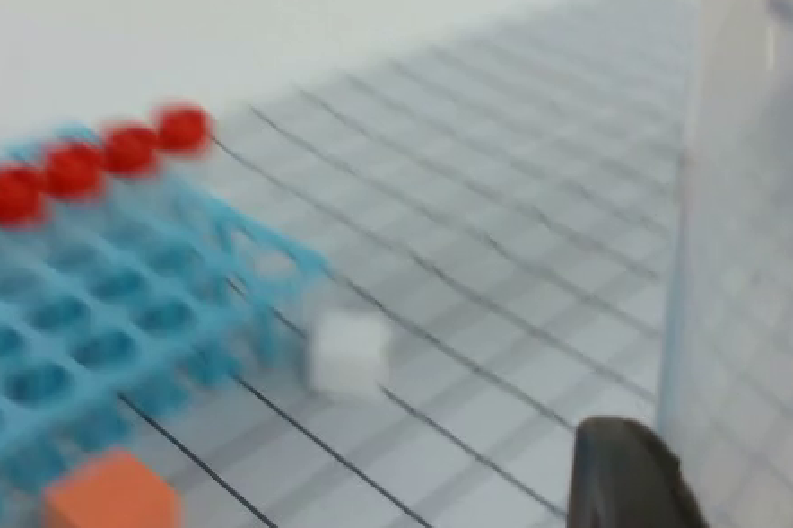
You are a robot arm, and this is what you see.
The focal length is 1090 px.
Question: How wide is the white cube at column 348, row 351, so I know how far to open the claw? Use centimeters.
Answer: Looks like 4.0cm.

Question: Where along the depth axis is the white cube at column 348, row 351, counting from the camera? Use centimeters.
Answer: 51.6cm or so.

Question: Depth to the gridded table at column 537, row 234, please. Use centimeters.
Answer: About 68.5cm from the camera.

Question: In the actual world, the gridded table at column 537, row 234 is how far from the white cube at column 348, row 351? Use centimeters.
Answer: My estimate is 21.3cm.

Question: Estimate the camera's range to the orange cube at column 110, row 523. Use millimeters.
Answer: Estimated at 396mm.

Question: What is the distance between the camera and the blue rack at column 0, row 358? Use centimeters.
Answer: It's 46.9cm away.

